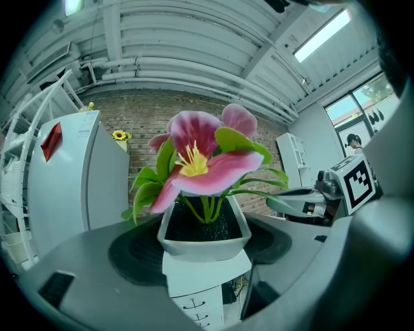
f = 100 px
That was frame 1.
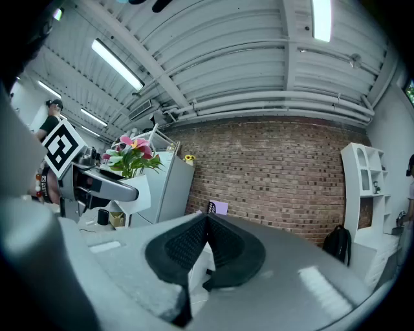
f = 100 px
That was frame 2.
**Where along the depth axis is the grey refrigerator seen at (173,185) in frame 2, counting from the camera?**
From the lens, the grey refrigerator seen at (173,185) in frame 2 is about 3.8 ft away.

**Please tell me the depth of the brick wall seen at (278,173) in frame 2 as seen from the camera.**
The distance between the camera and the brick wall seen at (278,173) in frame 2 comes out to 3.7 ft.

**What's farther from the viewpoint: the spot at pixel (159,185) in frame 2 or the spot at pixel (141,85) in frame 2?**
When the spot at pixel (159,185) in frame 2 and the spot at pixel (141,85) in frame 2 are compared by camera distance, the farther is the spot at pixel (141,85) in frame 2.

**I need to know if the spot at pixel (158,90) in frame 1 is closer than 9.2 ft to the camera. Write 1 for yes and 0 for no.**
1

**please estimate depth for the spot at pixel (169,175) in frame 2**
The distance between the lens and the spot at pixel (169,175) in frame 2 is 3.6 ft.

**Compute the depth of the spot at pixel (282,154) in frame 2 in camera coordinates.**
The distance between the lens and the spot at pixel (282,154) in frame 2 is 4.0 ft.

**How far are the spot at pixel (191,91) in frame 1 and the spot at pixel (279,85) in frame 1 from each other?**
In the real scene, the spot at pixel (191,91) in frame 1 and the spot at pixel (279,85) in frame 1 are separated by 6.7 ft, point to point.

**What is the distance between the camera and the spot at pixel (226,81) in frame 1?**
The spot at pixel (226,81) in frame 1 has a depth from the camera of 4.2 ft.

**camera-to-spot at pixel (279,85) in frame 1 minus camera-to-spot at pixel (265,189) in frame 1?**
With the spot at pixel (265,189) in frame 1 set to zero depth, the spot at pixel (279,85) in frame 1 sits at 0.8 ft.

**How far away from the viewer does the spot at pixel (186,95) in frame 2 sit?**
From the look of it, the spot at pixel (186,95) in frame 2 is 6.3 ft from the camera.

